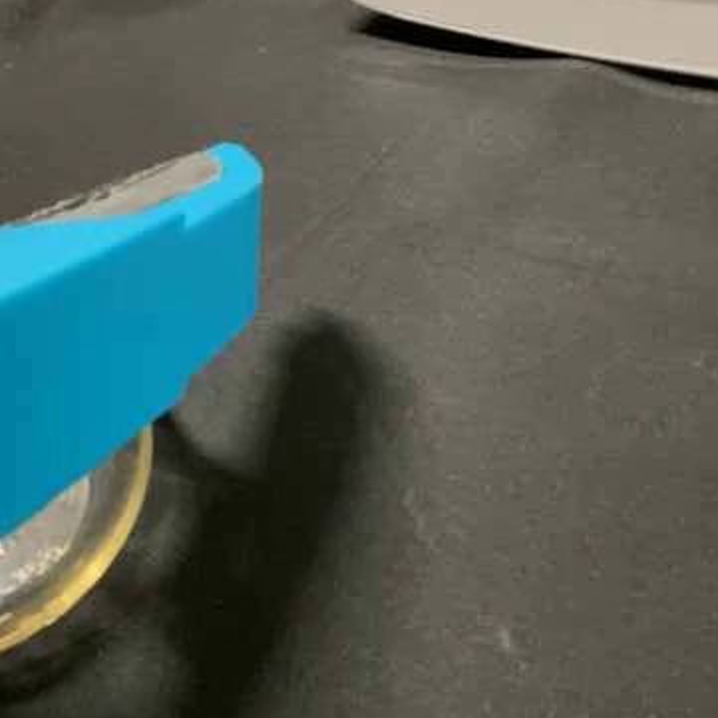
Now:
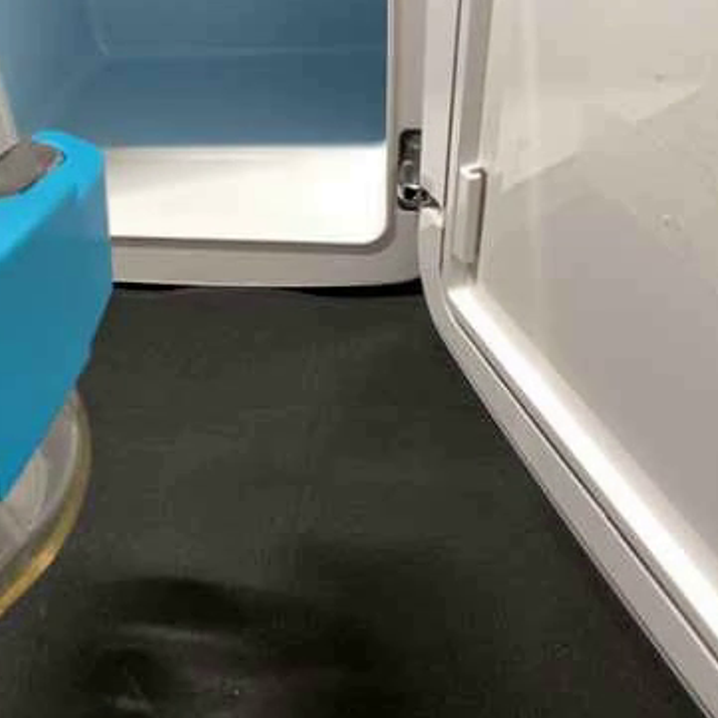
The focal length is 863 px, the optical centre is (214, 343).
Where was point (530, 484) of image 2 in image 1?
out of view
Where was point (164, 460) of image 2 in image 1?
out of view
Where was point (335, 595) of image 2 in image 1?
out of view
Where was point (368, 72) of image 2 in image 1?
out of view
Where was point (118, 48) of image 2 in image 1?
out of view
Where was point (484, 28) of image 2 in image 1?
out of view
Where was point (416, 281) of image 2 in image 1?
out of view
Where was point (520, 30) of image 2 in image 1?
out of view
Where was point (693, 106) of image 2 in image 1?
out of view
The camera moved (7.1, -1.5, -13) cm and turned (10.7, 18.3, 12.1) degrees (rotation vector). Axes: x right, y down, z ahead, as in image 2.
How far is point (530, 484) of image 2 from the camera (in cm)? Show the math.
Same point in image 1: out of view, so can't triangulate
Estimated depth ≈ 29.2 cm
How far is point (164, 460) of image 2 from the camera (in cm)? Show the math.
Same point in image 1: out of view, so can't triangulate
Estimated depth ≈ 32.5 cm
